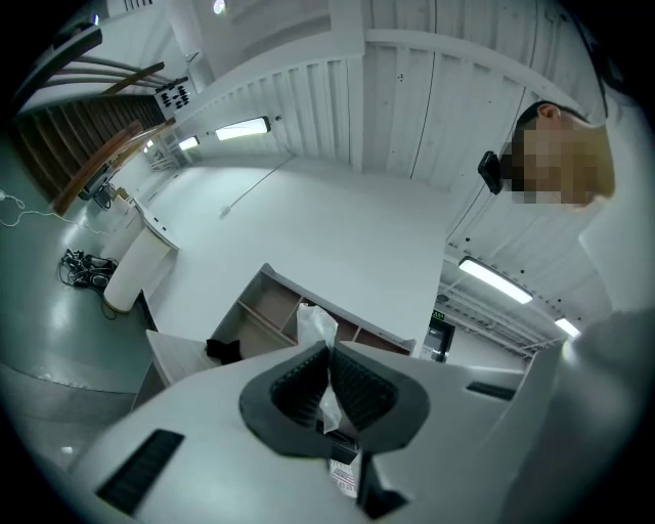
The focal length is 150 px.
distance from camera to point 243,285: 1.0 m
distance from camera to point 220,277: 1.0 m
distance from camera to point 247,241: 1.2 m
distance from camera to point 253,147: 2.2 m
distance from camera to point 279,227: 1.2 m
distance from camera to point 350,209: 1.3 m
